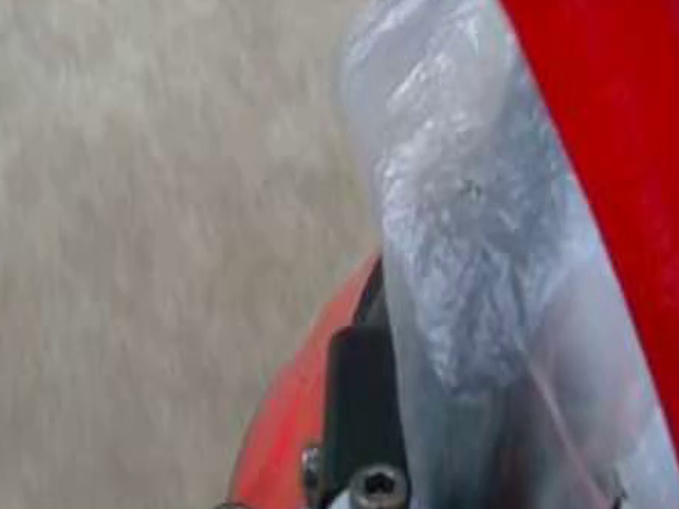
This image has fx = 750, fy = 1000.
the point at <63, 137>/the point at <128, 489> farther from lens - The point at <63, 137>.
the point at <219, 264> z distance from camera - 516 mm.
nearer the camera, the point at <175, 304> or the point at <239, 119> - The point at <175, 304>.
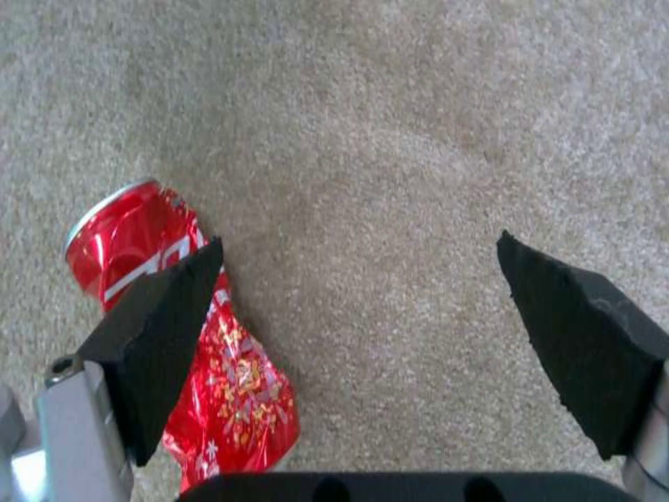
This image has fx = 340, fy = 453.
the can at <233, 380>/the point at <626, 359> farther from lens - The can at <233, 380>.
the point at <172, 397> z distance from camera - 90 mm.
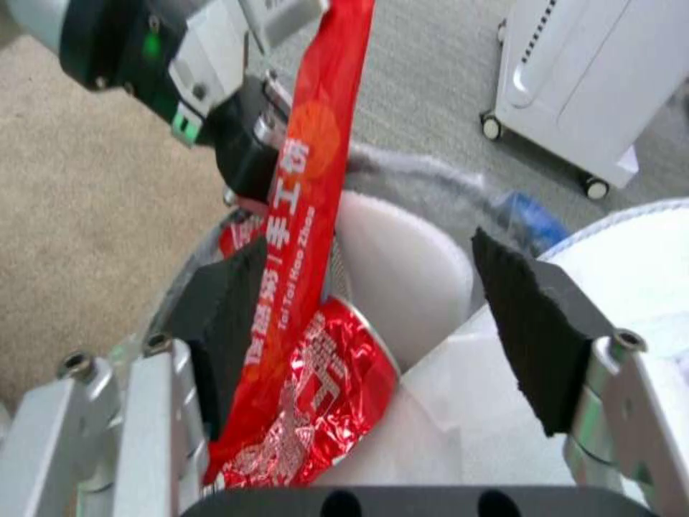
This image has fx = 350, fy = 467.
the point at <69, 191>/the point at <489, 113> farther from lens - The point at <489, 113>.
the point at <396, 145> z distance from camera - 801 mm.
